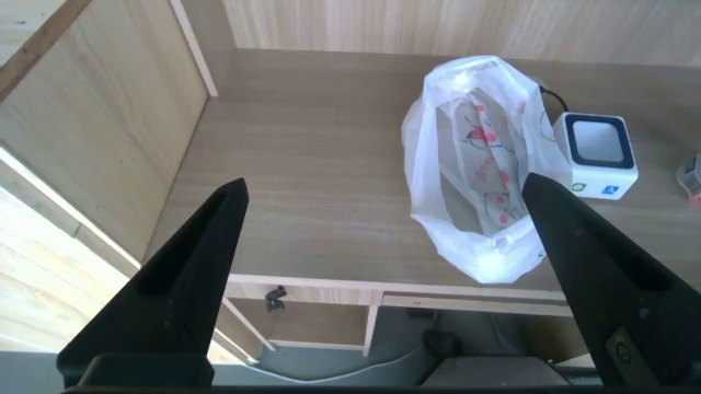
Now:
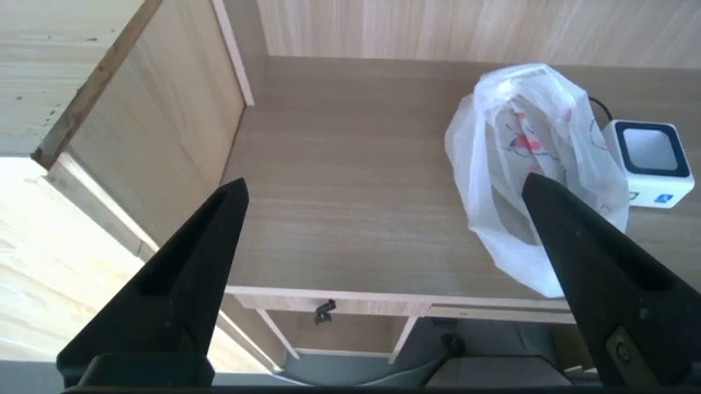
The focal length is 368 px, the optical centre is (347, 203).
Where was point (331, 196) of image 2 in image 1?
[286, 185]
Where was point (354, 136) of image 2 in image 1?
[314, 127]
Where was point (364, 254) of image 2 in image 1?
[313, 241]
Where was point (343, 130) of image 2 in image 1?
[303, 122]
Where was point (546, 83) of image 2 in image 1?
[498, 75]
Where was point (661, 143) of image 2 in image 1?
[608, 136]
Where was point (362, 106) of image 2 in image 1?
[324, 98]
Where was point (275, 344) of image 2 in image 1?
[247, 335]
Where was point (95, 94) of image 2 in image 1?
[18, 75]
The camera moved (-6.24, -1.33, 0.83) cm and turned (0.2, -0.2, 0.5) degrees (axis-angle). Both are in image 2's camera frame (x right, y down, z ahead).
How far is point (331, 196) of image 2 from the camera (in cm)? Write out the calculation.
Match in image 1: (286, 185)
Lens distortion: small
With the camera's turn undone = (286, 185) rotated by (-0.2, 0.2, -0.5) degrees = (287, 187)
Disparity in x = 287 - 331 = -44 px
Pixels from centre = 287 - 347 = -60 px
Depth = (focal length * move right - pixels from centre * move ahead) / disparity = (368 * (-6.24) - (-60) * 0.83) / (-44) = (-2296.32 - (-49.8)) / (-44) = -2246.52 / (-44) = 51.1 cm
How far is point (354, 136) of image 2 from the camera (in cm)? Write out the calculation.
Match in image 1: (314, 127)
Lens distortion: small
With the camera's turn undone = (314, 127) rotated by (-0.2, 0.2, -0.5) degrees = (315, 129)
Disparity in x = 315 - 354 = -39 px
Pixels from centre = 315 - 347 = -32 px
Depth = (focal length * move right - pixels from centre * move ahead) / disparity = (368 * (-6.24) - (-32) * 0.83) / (-39) = (-2296.32 - (-26.56)) / (-39) = -2269.76 / (-39) = 58.2 cm
